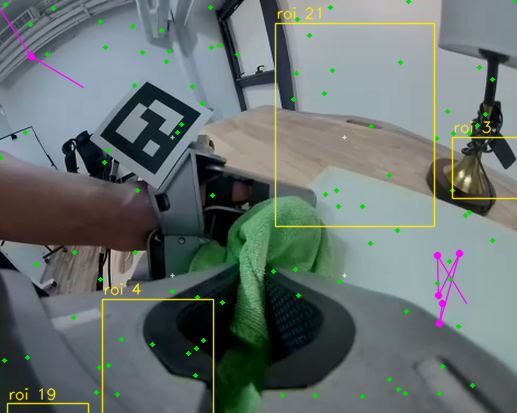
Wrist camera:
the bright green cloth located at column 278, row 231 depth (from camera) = 112 millimetres
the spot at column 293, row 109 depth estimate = 1146 millimetres
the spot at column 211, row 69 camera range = 1444 millimetres
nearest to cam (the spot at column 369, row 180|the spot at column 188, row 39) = The spot at column 369, row 180
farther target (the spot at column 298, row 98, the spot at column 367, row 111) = The spot at column 298, row 98
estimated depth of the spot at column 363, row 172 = 267 millimetres
